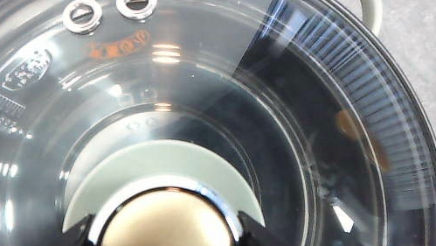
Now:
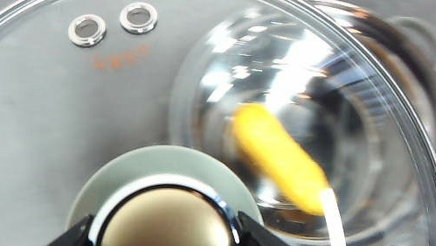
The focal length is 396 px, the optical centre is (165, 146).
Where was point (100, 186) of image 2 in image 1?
moved
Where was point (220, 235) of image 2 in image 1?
moved
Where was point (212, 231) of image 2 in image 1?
moved
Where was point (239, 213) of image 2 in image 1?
on the gripper
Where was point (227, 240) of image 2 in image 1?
moved
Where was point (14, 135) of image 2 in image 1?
out of view
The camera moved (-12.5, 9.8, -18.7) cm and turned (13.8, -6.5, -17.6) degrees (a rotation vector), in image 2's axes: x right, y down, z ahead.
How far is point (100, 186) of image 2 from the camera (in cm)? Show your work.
In image 1: it moved, so can't triangulate
Depth ≈ 13.2 cm
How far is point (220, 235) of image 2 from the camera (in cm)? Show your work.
In image 1: it moved, so can't triangulate
Depth ≈ 11.2 cm
